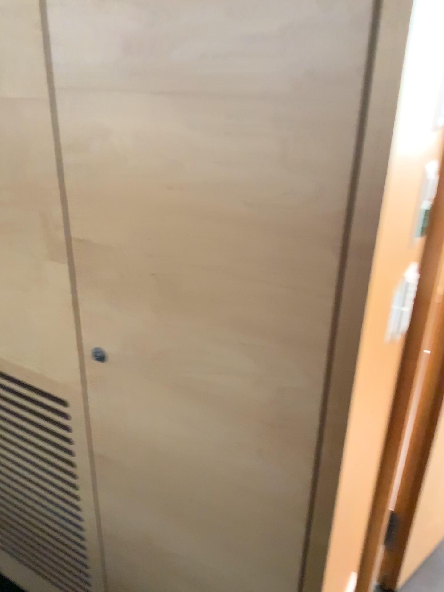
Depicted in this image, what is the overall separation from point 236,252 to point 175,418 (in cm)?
38

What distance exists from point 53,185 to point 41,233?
11cm

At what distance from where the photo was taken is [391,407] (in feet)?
4.12

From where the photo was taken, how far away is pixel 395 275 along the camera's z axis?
35.9 inches

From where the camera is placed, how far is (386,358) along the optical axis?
100cm

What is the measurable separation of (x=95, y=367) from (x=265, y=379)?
41 centimetres

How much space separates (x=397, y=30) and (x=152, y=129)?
37cm

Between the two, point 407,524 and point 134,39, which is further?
point 407,524

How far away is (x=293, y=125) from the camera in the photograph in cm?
65

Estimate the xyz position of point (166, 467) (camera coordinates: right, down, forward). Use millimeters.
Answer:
(-114, 371, 1028)

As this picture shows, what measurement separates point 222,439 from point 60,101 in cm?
66

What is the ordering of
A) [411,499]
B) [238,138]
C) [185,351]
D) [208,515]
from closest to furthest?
[238,138]
[185,351]
[208,515]
[411,499]

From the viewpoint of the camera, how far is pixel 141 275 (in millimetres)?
875

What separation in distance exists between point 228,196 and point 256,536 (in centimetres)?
66

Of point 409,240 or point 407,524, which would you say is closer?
point 409,240

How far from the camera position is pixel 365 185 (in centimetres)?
63

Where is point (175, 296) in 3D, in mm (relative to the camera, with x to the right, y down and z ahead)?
(-78, 11, 851)

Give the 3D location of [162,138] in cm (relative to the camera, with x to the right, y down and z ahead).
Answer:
(-9, -23, 76)

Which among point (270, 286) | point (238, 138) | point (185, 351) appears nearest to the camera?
point (238, 138)

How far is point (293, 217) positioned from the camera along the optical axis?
692 mm

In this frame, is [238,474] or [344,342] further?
[238,474]

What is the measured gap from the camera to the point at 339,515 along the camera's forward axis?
1.05m

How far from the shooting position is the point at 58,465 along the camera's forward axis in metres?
1.26
